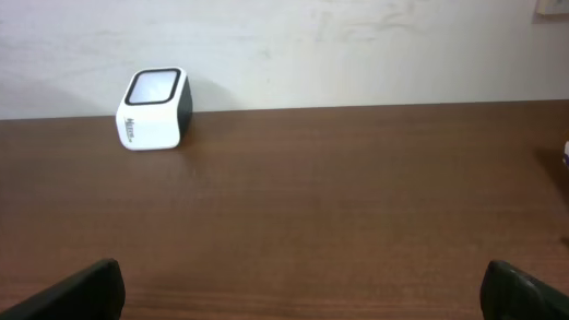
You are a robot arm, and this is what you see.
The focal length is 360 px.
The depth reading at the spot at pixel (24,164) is 53.6 cm.
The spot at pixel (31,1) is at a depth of 57.7 cm.
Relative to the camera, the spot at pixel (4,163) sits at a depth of 54.1 cm.
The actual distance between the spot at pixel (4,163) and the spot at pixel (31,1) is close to 26.4 cm.
